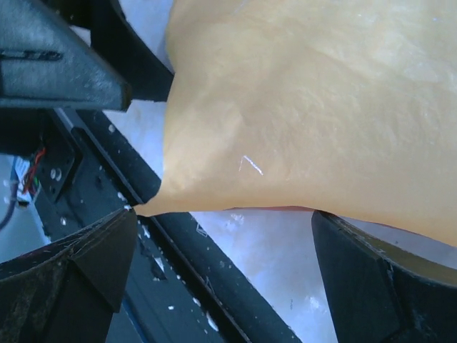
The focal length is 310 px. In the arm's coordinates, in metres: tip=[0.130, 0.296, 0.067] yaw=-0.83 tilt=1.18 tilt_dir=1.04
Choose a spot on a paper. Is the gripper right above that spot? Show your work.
Paper: pixel (348, 105)
Spot straight below the gripper: (276, 221)
Offset right in the image ≈ 0.050 m
Offset up in the image ≈ 0.064 m
Image right, in the arm's axes = (cos(yaw), sin(yaw)) = (cos(-0.83), sin(-0.83)) = (0.675, -0.738)
Image up, in the arm's axes = (-sin(yaw), cos(yaw)) = (0.738, 0.675)
Move = offset right · image right + offset up · image up = 0.050 · (0.675, -0.738) + 0.064 · (0.738, 0.675) = (0.081, 0.006) m
Target = tip + move = (0.130, 0.296) + (0.081, 0.006) = (0.211, 0.302) m
Length of the move = √(0.081² + 0.006²) = 0.081 m
Lined up (within 0.02 m)? 0.081 ≥ 0.02, so no
